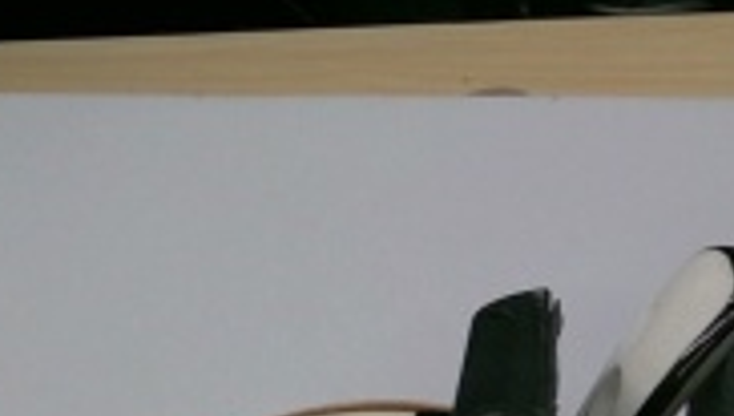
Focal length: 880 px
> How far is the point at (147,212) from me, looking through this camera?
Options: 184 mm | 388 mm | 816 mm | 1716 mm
388 mm
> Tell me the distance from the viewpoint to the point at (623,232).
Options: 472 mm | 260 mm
260 mm
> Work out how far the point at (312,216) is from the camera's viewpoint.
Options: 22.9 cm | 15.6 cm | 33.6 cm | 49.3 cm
33.6 cm
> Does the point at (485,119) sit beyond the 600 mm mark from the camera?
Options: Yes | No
No
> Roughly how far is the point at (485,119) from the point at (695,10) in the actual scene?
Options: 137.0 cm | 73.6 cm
137.0 cm
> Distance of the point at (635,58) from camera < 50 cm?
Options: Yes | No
Yes
